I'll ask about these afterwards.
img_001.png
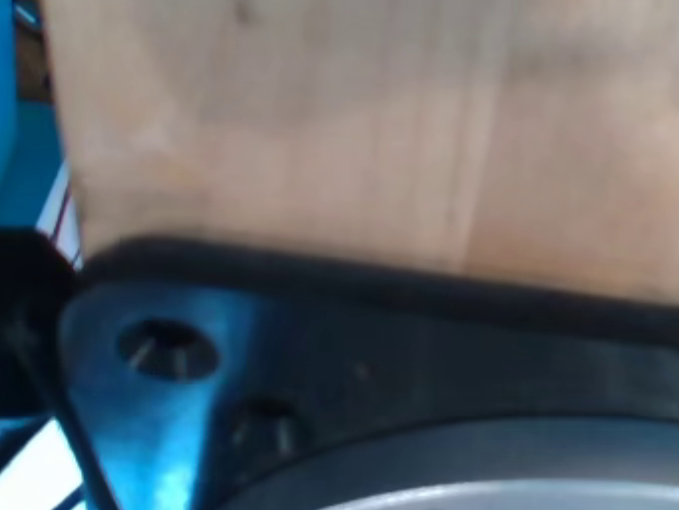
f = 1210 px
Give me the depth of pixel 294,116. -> approximately 11.3 centimeters
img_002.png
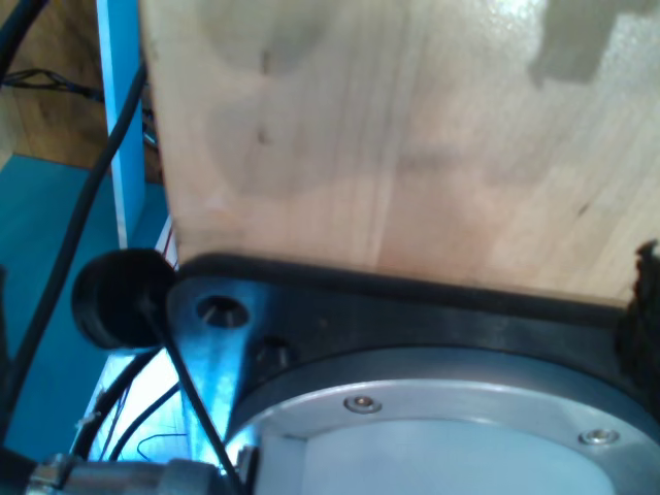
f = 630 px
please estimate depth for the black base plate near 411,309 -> approximately 12.8 centimeters
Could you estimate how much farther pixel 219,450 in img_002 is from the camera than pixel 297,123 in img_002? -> approximately 4.4 centimeters
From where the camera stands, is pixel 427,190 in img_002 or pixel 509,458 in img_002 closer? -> pixel 427,190 in img_002
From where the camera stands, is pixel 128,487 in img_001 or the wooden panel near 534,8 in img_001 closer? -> the wooden panel near 534,8 in img_001
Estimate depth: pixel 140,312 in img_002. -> approximately 14.0 centimeters
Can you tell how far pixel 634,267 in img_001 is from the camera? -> approximately 12.4 centimeters
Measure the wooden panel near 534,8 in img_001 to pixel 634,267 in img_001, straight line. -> approximately 3.4 centimeters
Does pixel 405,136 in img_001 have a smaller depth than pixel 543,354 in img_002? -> yes
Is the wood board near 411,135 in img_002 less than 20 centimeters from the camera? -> yes
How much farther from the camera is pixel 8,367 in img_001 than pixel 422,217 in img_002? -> 2.7 centimeters
